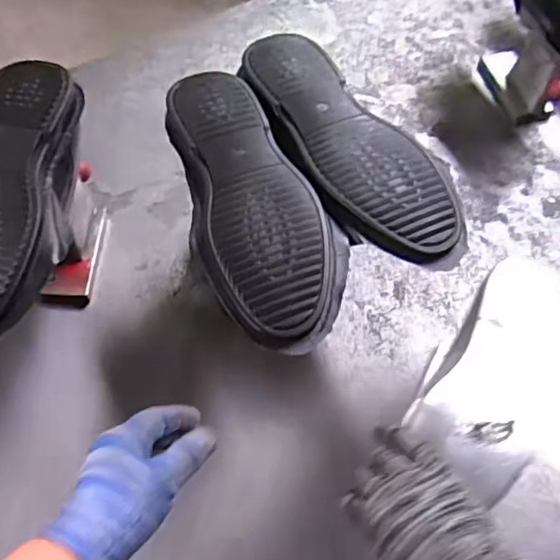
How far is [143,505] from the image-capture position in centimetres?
30.6

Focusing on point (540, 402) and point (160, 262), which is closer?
point (540, 402)

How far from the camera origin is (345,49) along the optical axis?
96.7 cm

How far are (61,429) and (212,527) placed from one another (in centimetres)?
21.1

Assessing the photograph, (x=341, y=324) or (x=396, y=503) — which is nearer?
(x=396, y=503)

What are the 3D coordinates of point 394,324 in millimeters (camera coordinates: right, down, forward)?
(142, 61, 678)

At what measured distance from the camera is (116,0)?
7.686ft

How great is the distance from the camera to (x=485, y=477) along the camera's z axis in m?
0.39

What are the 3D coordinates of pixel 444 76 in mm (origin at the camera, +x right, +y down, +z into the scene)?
(254, -302, 936)

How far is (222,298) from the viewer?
47.0 cm

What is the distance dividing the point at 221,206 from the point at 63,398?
0.983 ft

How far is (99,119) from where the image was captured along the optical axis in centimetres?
82.7

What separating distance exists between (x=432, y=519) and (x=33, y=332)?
50.9 centimetres

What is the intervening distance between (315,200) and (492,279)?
32.2cm

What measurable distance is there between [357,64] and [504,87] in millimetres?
226

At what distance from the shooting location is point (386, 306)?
69.2cm

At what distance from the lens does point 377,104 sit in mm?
893

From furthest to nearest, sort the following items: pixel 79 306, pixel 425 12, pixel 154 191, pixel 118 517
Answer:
pixel 425 12
pixel 154 191
pixel 79 306
pixel 118 517

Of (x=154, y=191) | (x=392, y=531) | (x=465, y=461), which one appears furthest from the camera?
(x=154, y=191)

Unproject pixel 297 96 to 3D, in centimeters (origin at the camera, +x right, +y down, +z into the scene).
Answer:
(1.6, -17.5, 59.3)

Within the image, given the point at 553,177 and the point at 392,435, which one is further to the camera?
the point at 553,177

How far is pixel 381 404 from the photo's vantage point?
60.7 cm

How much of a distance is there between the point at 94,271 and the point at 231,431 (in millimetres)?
279
